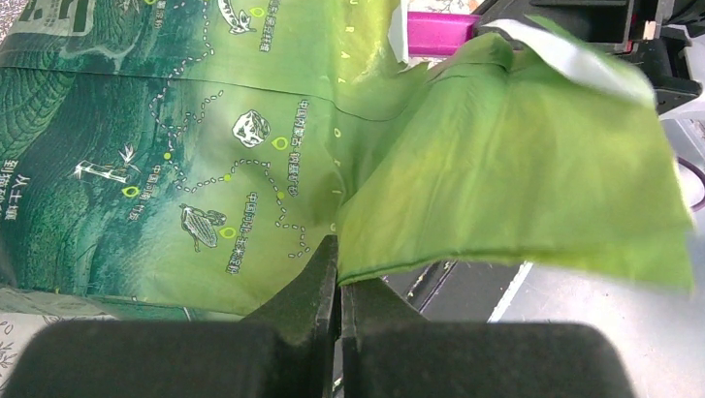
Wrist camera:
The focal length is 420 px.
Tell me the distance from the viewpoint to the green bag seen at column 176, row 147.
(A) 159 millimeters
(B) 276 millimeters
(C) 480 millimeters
A
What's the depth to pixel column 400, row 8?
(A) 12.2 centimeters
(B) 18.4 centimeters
B
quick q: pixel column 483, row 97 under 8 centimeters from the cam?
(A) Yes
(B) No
B
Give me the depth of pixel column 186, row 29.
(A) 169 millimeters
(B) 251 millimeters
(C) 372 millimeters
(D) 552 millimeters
A
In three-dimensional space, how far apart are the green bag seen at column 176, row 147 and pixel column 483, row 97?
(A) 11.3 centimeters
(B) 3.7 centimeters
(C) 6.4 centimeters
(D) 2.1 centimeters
A
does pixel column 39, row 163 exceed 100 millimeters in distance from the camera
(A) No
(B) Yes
B
